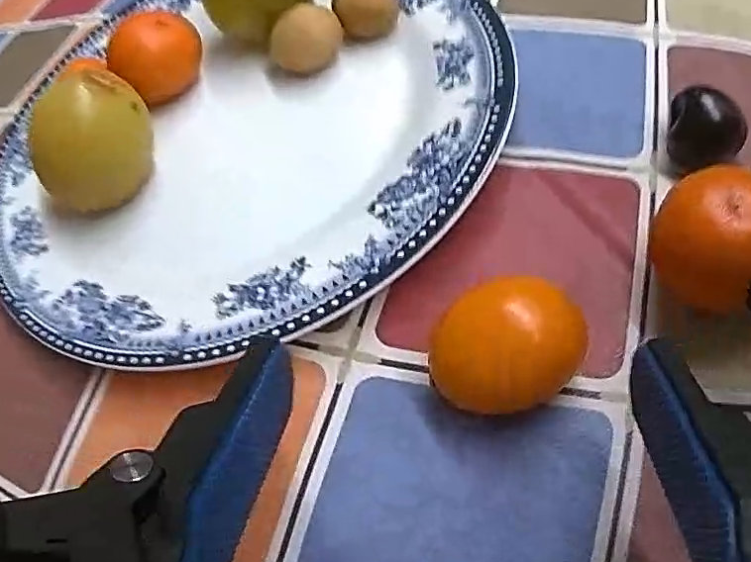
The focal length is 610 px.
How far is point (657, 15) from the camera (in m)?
0.246
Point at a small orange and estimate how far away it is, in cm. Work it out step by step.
Location: (508, 343)
Opposite edges: (429, 350), (588, 340)
Apparent size = √((588 − 429)² + (350 − 340)²) = 159 px
Physical size ≈ 3.7 cm
Distance from the camera = focal length × physical size ÷ apparent size = 610 × 3.7 ÷ 159 = 14.2 cm
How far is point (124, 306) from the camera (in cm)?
16.1
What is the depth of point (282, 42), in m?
0.220
